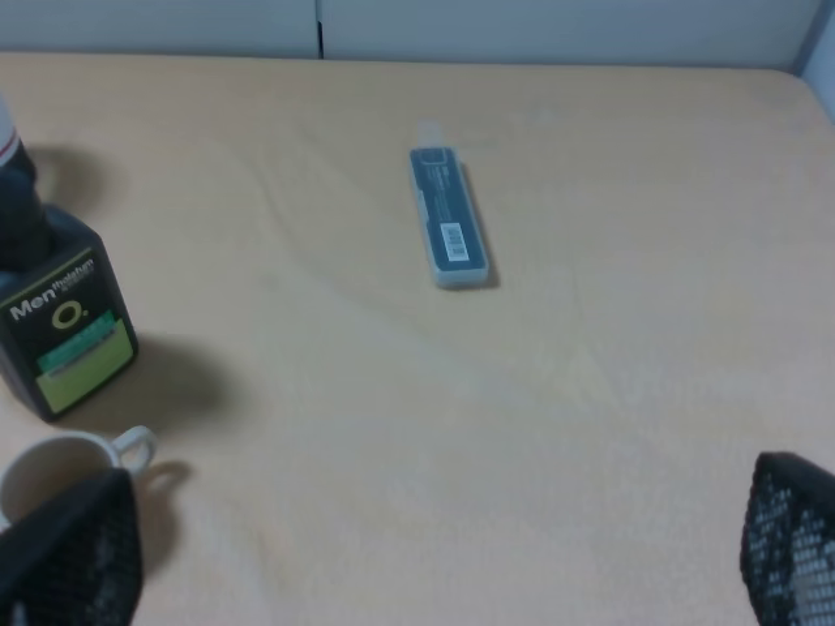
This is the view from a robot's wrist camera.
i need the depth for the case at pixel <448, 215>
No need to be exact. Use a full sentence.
The photo places the case at pixel <448, 215> at a depth of 52 cm.

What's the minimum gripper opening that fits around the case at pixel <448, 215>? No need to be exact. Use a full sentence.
From the image, the width of the case at pixel <448, 215> is estimated at 4 cm.

